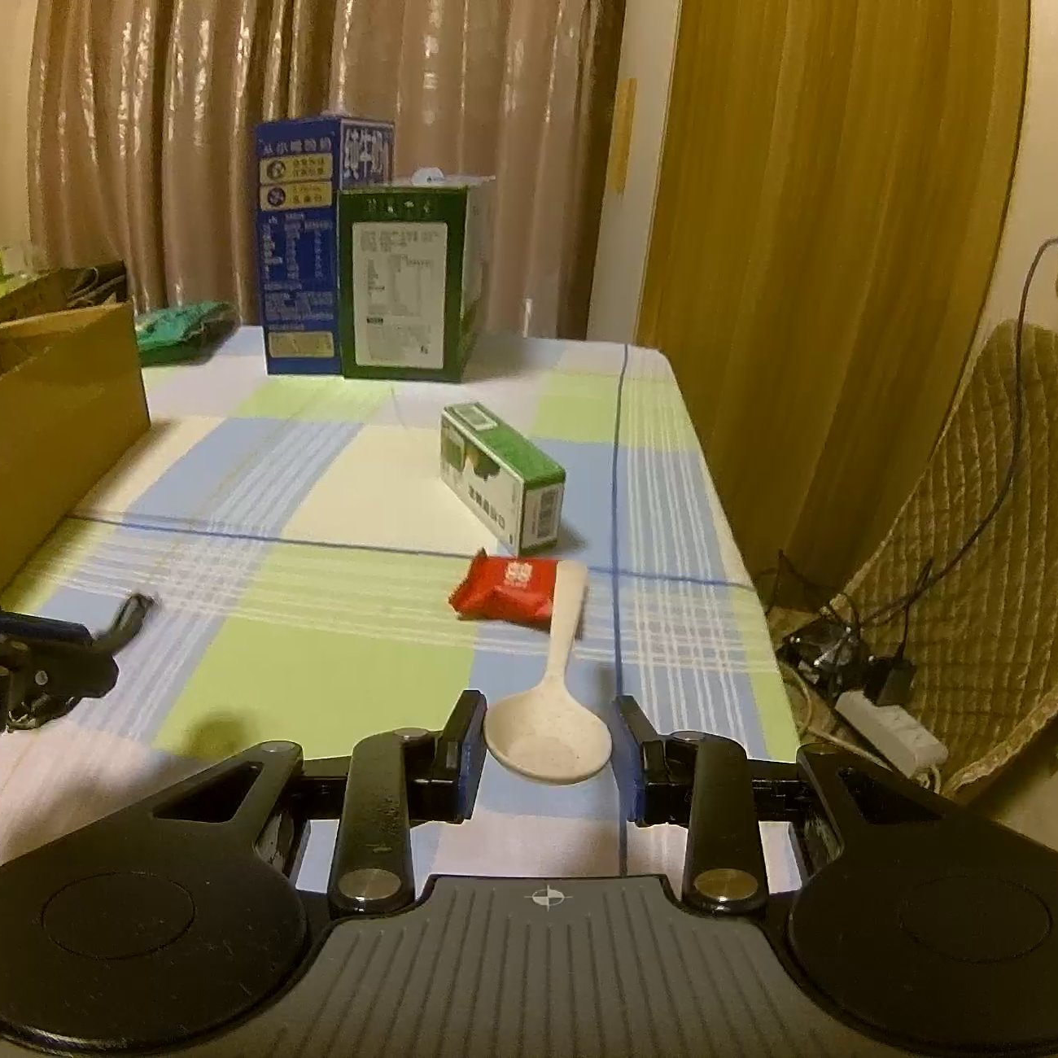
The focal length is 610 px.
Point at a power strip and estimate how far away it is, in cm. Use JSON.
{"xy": [894, 732], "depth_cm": 62.3}
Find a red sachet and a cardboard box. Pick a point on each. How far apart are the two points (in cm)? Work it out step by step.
Red sachet: at (505, 589), depth ≈ 33.5 cm
Cardboard box: at (306, 159), depth ≈ 45.8 cm
Gap across the image ≈ 45.2 cm
Depth gap = 45.8 − 33.5 = 12.3 cm
Distance = √(gap across the image² + depth gap²) = √(45.2² + 12.3²) = 46.8 cm
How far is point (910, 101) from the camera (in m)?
0.501
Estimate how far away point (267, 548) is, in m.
0.373
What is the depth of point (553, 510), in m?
0.377
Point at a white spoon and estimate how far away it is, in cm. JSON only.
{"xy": [541, 732], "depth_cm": 15.1}
